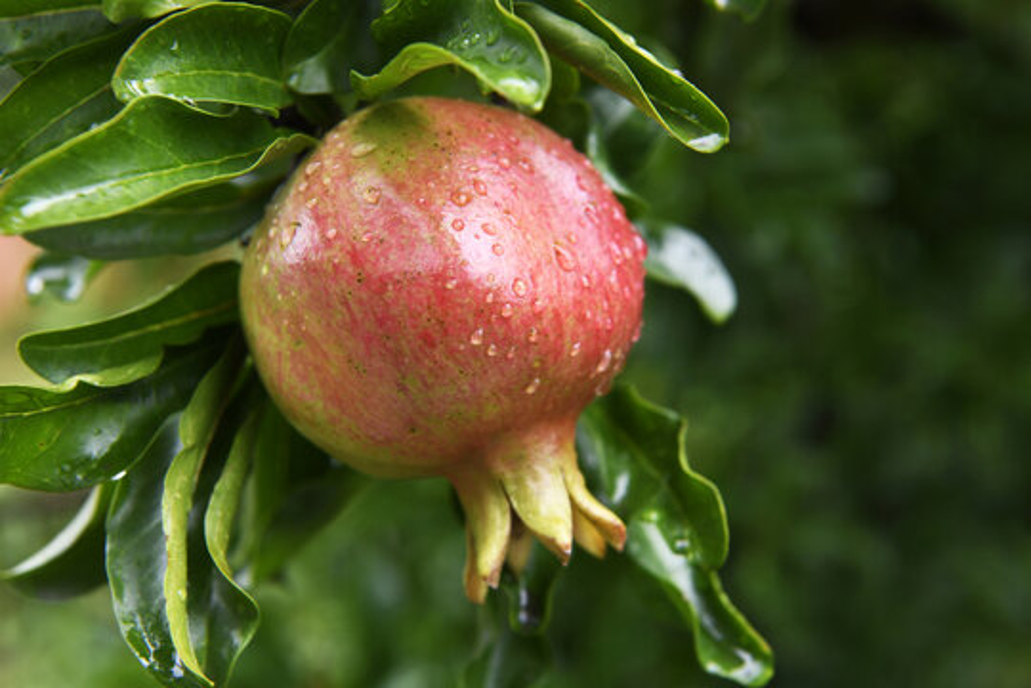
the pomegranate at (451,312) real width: 3.1 in
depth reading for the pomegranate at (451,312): 12.7 in
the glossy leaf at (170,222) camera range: 14.8 in
